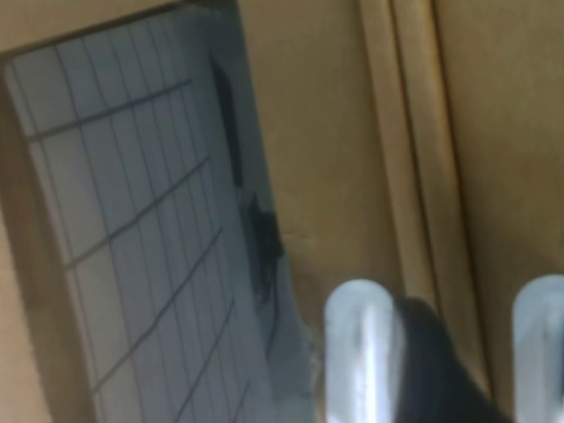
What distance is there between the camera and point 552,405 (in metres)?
0.118

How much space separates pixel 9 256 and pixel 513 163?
122mm

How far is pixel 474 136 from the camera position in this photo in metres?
0.124

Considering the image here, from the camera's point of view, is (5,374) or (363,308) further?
(5,374)

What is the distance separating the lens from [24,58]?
15.2 cm

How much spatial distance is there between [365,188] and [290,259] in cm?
2.3

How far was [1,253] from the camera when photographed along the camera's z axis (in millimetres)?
160

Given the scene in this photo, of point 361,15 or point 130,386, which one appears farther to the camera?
point 130,386

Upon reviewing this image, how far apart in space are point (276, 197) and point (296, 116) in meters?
0.018

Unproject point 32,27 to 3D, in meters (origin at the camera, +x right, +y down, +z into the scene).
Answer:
(-0.059, -0.044, 0.149)

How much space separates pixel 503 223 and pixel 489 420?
0.067 metres

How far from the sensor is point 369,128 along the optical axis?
12.6cm

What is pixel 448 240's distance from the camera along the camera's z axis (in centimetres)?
12.8

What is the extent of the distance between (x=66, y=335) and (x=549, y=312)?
0.118m

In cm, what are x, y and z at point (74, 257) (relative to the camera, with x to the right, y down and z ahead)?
(-5.4, 1.2, 16.2)

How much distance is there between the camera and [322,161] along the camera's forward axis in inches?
5.13

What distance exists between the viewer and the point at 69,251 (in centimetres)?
16.2

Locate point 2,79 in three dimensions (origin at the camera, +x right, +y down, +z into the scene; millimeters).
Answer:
(-70, -33, 157)

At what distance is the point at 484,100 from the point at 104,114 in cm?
8.7

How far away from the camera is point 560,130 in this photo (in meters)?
0.118

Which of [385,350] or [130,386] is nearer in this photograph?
[385,350]
